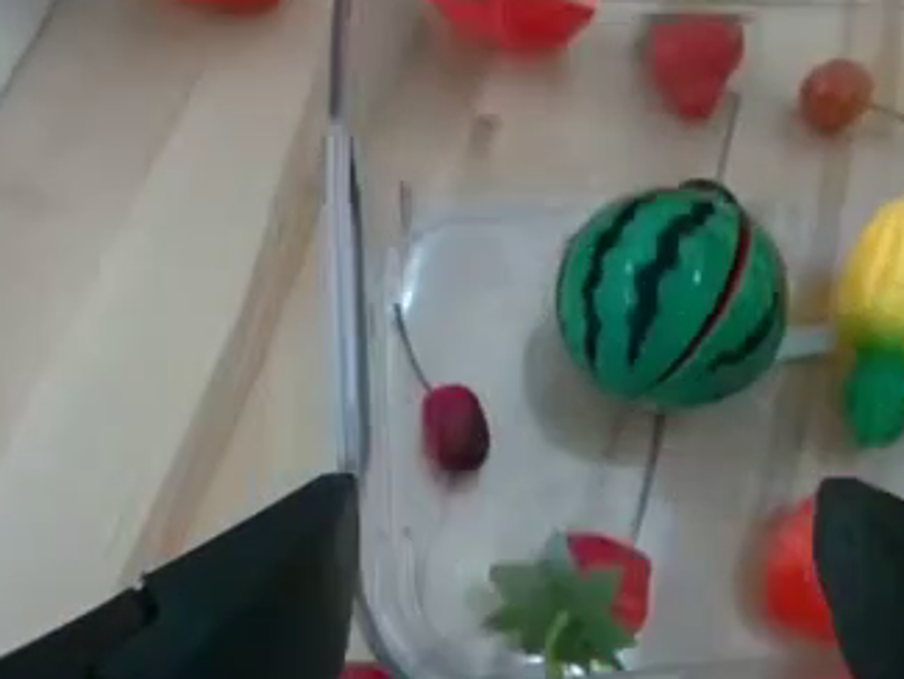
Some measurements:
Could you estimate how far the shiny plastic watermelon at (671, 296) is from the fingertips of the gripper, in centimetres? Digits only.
12.3

